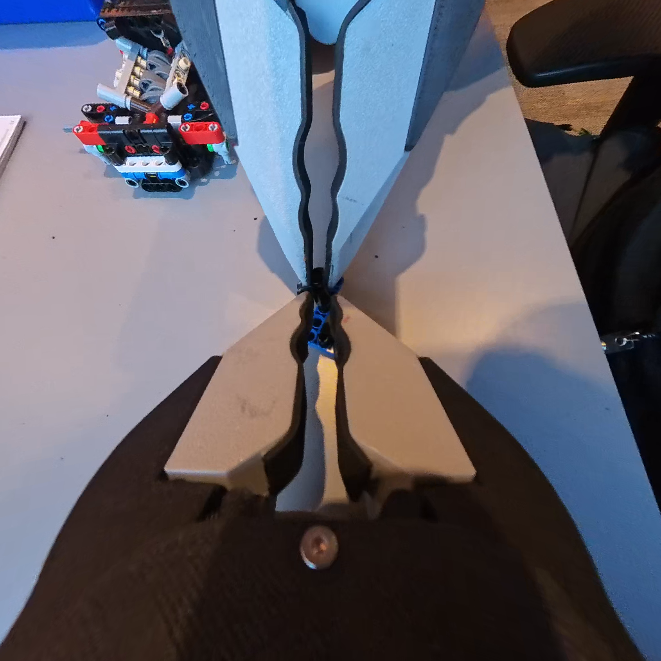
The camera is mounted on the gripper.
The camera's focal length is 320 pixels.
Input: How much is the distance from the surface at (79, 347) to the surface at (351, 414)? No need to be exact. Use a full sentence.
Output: The real-world distance between the surface at (79, 347) and the surface at (351, 414) is approximately 0.17 m.
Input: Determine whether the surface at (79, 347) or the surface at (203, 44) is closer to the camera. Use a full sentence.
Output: Comparing the surface at (79, 347) with the surface at (203, 44), the nearer to the camera is the surface at (203, 44).
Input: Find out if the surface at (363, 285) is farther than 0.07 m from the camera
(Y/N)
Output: Y
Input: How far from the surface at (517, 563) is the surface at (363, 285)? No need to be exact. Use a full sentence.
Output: A straight line from the surface at (363, 285) to the surface at (517, 563) would be 0.13 m long.
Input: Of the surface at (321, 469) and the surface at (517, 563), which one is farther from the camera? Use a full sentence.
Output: Of the surface at (517, 563) and the surface at (321, 469), the one farther from the camera is the surface at (321, 469).
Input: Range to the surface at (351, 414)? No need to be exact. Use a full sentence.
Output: Seen from the camera, the surface at (351, 414) lies at a depth of 0.08 m.
